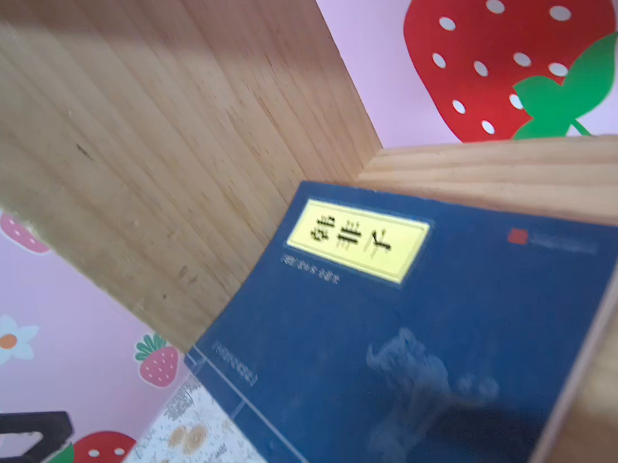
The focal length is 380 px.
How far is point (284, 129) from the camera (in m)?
0.241
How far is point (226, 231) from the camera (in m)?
0.227
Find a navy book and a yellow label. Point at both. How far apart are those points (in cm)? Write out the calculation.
Navy book: at (397, 347), depth ≈ 14.5 cm
Yellow label: at (371, 241), depth ≈ 18.9 cm
Offset across the image ≈ 4.3 cm
Depth offset = 18.9 - 14.5 = 4.4 cm
Straight-line distance = √(offset across the image² + depth offset²) = √(4.3² + 4.4²) = 6.2 cm
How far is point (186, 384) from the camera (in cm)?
59.8
